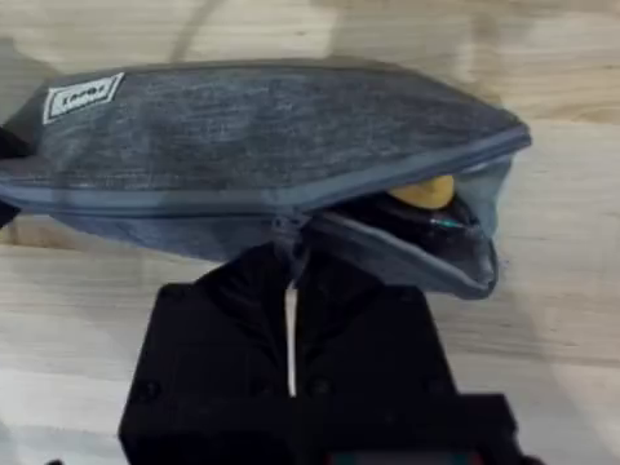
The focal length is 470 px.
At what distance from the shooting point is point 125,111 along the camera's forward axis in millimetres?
187

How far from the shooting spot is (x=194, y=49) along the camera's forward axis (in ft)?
0.749

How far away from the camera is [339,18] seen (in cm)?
22.0

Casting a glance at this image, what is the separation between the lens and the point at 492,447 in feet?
0.308

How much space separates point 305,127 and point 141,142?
0.069 meters

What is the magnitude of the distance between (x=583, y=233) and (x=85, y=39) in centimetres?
27.2

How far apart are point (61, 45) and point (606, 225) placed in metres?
0.292

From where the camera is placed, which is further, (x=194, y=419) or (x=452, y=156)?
(x=452, y=156)

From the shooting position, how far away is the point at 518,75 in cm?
22.6

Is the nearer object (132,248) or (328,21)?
(328,21)

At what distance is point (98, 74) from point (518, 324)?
258mm

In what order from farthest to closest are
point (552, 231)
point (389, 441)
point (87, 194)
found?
point (552, 231) > point (87, 194) > point (389, 441)

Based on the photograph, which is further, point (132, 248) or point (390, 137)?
point (132, 248)

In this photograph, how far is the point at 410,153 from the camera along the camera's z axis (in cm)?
18.6

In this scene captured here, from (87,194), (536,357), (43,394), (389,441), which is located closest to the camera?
(389,441)

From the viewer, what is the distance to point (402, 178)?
187 millimetres

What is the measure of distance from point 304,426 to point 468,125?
0.142 metres

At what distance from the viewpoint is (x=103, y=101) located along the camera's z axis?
0.191 metres

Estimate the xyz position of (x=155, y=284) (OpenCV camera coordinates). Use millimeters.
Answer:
(-92, 31, 276)

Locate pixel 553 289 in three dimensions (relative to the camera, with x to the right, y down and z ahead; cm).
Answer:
(13.2, 3.1, 26.5)

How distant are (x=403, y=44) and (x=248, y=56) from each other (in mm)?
74

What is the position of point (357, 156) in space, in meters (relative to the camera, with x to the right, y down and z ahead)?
(0.019, -0.030, 0.189)

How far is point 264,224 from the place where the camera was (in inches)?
7.65
